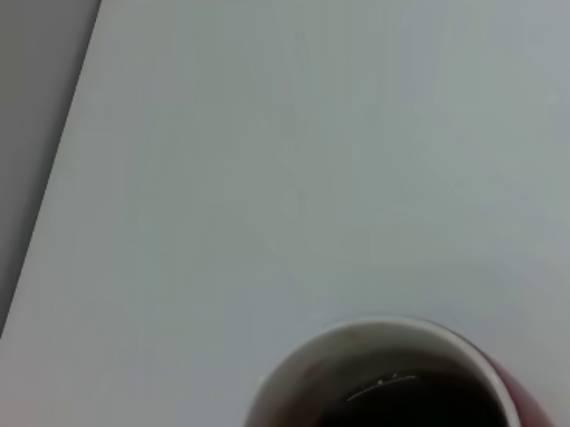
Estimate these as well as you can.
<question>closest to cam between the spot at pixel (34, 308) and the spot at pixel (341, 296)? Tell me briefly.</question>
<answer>That's the spot at pixel (341, 296).</answer>
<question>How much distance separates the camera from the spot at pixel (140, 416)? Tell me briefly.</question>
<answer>38.0 centimeters or so.</answer>
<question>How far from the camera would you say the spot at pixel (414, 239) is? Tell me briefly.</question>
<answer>Estimated at 37.0 centimeters.</answer>
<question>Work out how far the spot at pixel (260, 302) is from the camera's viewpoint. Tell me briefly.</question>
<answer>It's 38.3 centimeters away.</answer>
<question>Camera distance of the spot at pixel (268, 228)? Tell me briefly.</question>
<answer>About 39.8 centimeters from the camera.</answer>
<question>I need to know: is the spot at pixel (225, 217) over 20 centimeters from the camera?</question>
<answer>yes</answer>
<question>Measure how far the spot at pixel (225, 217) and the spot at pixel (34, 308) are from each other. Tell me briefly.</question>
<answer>It comes to 10.0 centimeters.</answer>
